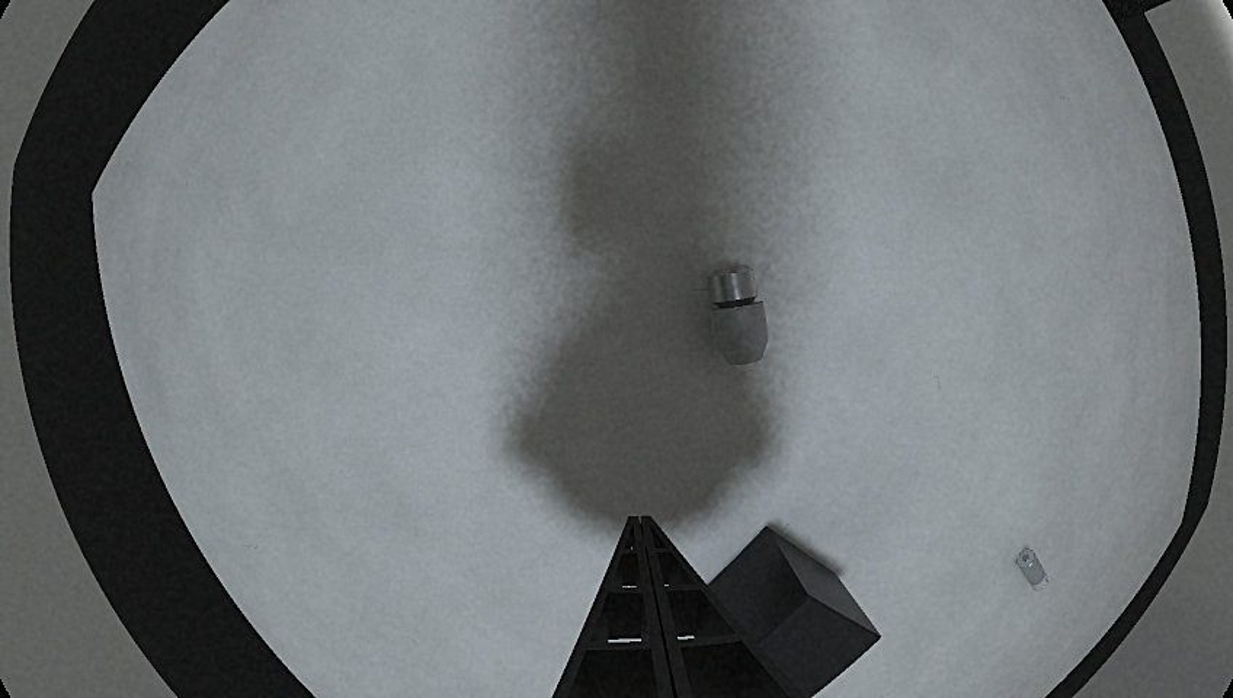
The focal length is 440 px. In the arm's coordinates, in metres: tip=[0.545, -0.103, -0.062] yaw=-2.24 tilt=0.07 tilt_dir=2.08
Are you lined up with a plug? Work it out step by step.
Plug: pixel (737, 316)
Where the gripper would land: (636, 489)
Offset right in the picture ≈ 0.033 m
Offset up in the picture ≈ 0.071 m
Picture right, in the arm's axes = (cos(yaw), sin(yaw)) = (cos(-2.24), sin(-2.24)) = (-0.620, -0.784)
Picture up, in the arm's axes = (-sin(yaw), cos(yaw)) = (0.784, -0.620)
Move = offset right × picture right + offset up × picture up = 0.033 × (-0.620, -0.784) + 0.071 × (0.784, -0.620) = (0.035, -0.070) m
New position = tip + move = (0.545, -0.103) + (0.035, -0.070) = (0.580, -0.173) m
Length of the move = √(0.035² + (-0.070)²) = 0.078 m
Lined up (within 0.02 m)? 0.078 ≥ 0.02, so no
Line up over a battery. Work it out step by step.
Battery: pixel (1033, 569)
Where the gripper would land: (636, 489)
Offset right in the picture ≈ 0.264 m
Offset up in the picture ≈ -0.087 m
Picture right, in the arm's axes = (cos(yaw), sin(yaw)) = (cos(-2.24), sin(-2.24)) = (-0.620, -0.784)
Picture up, in the arm's axes = (-sin(yaw), cos(yaw)) = (0.784, -0.620)
Move = offset right × picture right + offset up × picture up = 0.264 × (-0.620, -0.784) + (-0.087) × (0.784, -0.620) = (-0.232, -0.153) m
New position = tip + move = (0.545, -0.103) + (-0.232, -0.153) = (0.313, -0.256) m
Length of the move = √((-0.232)² + (-0.153)²) = 0.278 m
Lined up already (within 0.02 m)? 0.278 ≥ 0.02, so no
